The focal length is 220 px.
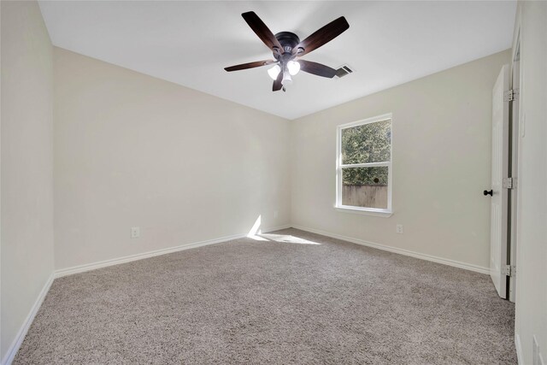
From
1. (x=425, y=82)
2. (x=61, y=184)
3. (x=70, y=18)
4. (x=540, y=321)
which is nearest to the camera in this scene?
(x=540, y=321)

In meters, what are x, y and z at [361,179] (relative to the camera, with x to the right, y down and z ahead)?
(1.41, -0.04, 3.52)

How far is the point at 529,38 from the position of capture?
3.76 feet

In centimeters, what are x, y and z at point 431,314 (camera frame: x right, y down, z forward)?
(116, 97, 161)

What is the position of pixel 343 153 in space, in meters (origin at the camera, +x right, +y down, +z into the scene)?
(1.21, -0.51, 3.80)

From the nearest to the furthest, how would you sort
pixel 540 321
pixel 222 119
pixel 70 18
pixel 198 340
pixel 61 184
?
pixel 540 321 < pixel 198 340 < pixel 70 18 < pixel 61 184 < pixel 222 119

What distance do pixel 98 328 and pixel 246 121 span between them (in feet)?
10.6

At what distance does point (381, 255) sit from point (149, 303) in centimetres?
267

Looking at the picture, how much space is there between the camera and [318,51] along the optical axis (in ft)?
7.37

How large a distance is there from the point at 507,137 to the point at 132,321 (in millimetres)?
3240

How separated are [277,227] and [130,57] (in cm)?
344

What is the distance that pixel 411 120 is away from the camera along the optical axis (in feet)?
9.42

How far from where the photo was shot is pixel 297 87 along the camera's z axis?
308cm

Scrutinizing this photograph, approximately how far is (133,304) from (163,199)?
1.45 meters

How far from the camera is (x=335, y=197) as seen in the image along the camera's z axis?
12.4 ft

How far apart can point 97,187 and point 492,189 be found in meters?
4.14

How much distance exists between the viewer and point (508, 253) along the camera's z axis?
5.93 feet

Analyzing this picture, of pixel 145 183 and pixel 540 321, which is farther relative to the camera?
pixel 145 183

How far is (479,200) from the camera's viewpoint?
2.36m

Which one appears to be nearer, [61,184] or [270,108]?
[61,184]

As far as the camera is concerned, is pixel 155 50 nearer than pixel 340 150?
Yes

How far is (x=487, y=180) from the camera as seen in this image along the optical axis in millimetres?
2309

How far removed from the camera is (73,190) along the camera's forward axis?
7.53 feet
